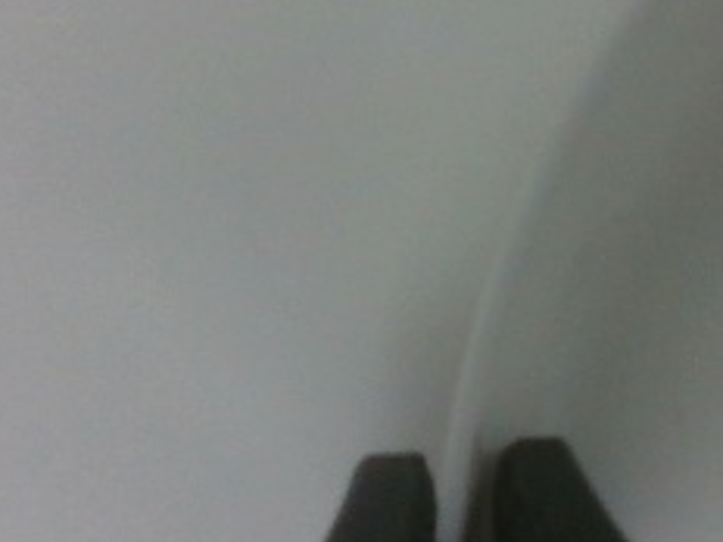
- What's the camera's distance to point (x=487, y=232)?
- Approx. 13.5 cm
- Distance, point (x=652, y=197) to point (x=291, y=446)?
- Approx. 4.3 cm
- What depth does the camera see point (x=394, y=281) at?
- Approx. 13.5 cm
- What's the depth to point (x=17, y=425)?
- Approx. 14.0 cm
